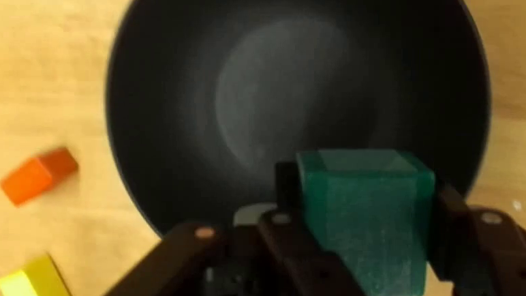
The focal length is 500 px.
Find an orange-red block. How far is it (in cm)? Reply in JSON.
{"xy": [48, 168], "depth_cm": 27.0}
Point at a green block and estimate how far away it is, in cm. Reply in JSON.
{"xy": [368, 187], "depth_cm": 13.7}
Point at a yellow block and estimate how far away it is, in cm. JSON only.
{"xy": [33, 287], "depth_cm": 28.5}
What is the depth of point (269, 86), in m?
0.28
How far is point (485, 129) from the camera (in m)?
0.22
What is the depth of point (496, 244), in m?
0.11
